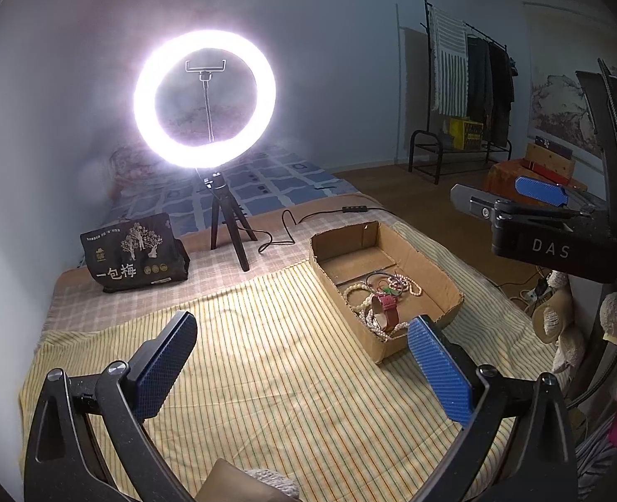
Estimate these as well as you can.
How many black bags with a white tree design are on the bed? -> One
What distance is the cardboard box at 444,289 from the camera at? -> About 38.6 centimeters.
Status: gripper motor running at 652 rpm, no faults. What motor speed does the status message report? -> 652 rpm
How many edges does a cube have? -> Twelve
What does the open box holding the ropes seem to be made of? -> Cardboard
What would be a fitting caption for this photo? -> A glowing ring light and an open box sit on a bed in front of a robotic gripper.
